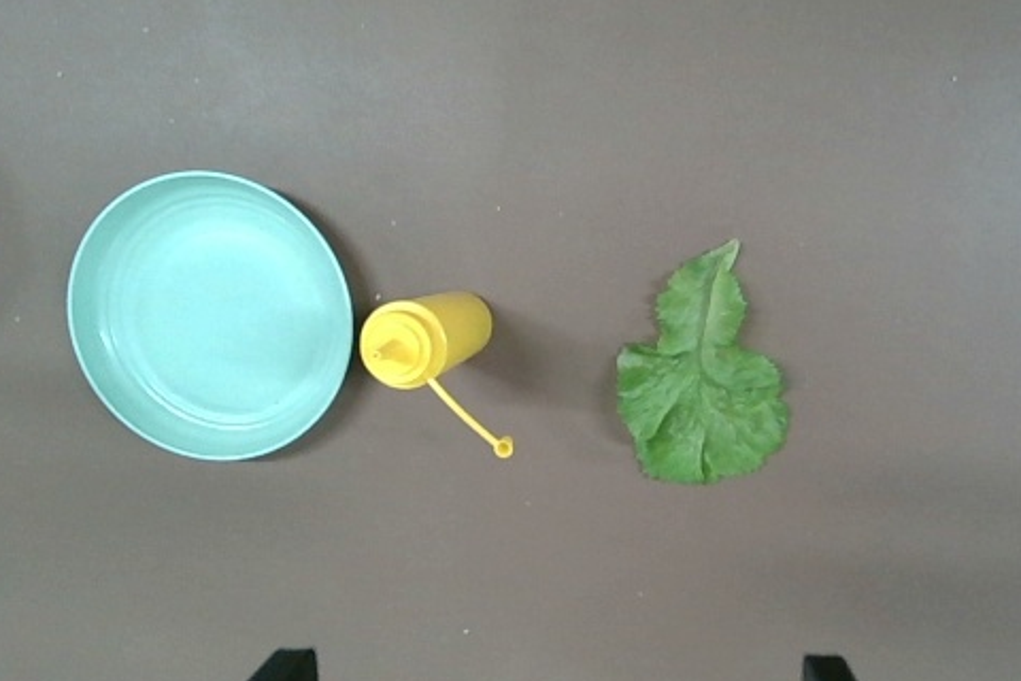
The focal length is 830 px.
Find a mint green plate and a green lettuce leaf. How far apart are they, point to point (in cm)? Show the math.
Mint green plate: pixel (207, 290), depth ≈ 57.5 cm
Green lettuce leaf: pixel (705, 411), depth ≈ 57.6 cm
Difference across the image ≈ 36.0 cm
Depth difference = 57.6 - 57.5 = 0.1 cm
Total distance = √(difference across the image² + depth difference²) = √(36.0² + 0.1²) = 36.0 cm
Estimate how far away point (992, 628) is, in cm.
60.4
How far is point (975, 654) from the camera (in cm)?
60.8
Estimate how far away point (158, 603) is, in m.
0.62
